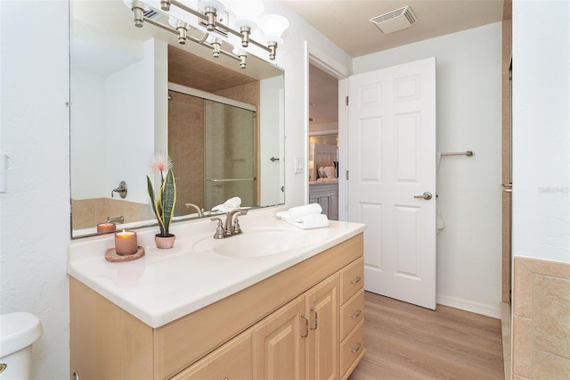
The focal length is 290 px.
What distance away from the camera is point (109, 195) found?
1.09 meters

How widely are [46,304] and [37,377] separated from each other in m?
0.22

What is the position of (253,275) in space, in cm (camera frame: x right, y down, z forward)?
(-9, 25, 85)

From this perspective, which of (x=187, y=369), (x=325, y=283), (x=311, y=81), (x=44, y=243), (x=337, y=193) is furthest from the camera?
(x=337, y=193)

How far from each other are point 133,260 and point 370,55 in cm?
271

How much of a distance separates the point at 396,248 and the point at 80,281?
7.61 feet

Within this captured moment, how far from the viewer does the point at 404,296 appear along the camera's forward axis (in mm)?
2504

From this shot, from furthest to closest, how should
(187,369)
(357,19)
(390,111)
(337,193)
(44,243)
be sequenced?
(337,193) → (390,111) → (357,19) → (44,243) → (187,369)

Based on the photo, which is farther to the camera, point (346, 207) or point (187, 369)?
point (346, 207)

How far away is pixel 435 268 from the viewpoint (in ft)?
7.94

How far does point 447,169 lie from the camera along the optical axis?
246cm

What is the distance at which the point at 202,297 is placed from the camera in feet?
2.31

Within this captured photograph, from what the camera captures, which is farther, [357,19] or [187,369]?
[357,19]

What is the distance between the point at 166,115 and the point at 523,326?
159 cm

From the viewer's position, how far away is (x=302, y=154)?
6.83ft

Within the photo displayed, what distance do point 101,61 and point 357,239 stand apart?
54.0 inches

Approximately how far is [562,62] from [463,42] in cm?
170

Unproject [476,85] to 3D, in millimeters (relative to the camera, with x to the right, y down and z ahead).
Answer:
(1511, -824, 2307)

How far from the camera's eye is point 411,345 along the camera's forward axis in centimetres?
189

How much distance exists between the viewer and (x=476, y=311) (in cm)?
234

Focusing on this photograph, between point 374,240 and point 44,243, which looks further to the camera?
point 374,240

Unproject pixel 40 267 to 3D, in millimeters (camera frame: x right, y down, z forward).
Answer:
(-752, 237, 901)

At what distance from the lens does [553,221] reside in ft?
3.20
